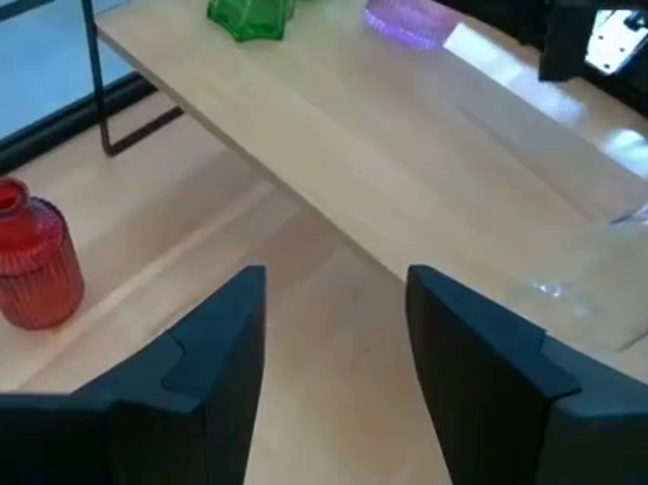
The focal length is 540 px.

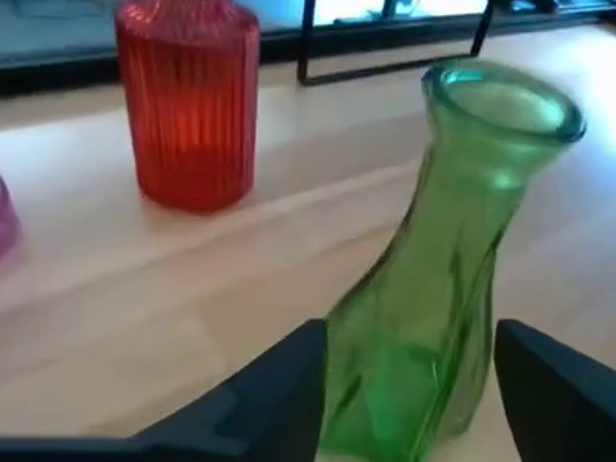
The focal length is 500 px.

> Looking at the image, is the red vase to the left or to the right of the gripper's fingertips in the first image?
left
